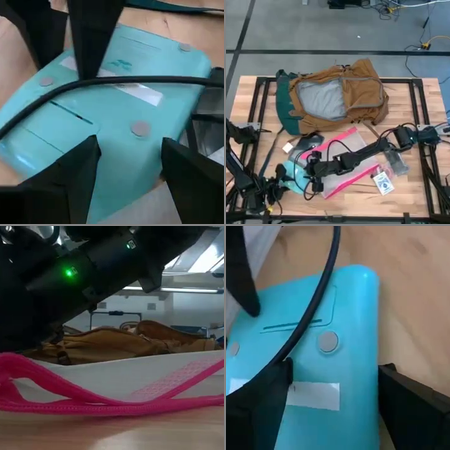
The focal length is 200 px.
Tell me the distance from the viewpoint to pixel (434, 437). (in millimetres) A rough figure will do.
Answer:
65 mm.
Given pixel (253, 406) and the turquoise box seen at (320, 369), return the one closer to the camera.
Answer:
Pixel (253, 406).
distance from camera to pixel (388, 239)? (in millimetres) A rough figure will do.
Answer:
115 mm.
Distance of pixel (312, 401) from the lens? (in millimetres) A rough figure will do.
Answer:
94 mm.
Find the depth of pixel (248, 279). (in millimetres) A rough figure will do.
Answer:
110 mm.
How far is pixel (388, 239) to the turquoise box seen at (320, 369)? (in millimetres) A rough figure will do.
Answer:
80 mm.
